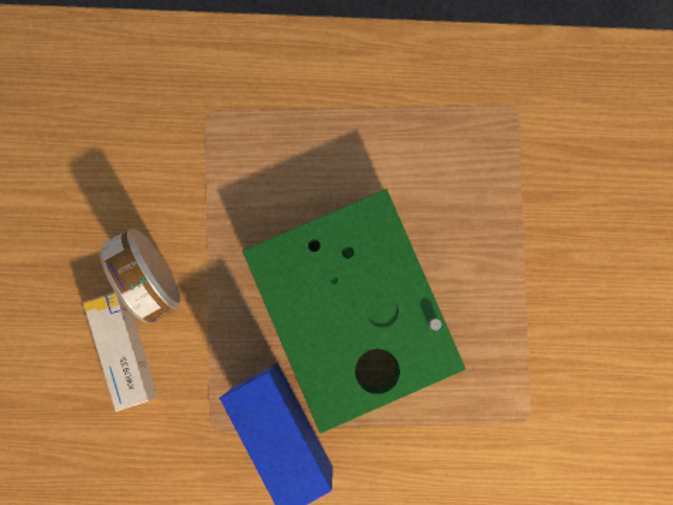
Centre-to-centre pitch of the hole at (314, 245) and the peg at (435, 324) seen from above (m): 0.130
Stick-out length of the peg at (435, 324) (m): 0.015
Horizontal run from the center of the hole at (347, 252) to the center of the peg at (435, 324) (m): 0.102
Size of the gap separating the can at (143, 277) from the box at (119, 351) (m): 0.013
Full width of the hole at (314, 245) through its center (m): 0.012
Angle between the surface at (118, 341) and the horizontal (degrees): 0
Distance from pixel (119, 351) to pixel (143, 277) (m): 0.091
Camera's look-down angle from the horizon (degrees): 86
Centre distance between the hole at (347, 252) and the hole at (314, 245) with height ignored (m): 0.032
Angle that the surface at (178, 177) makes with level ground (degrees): 0
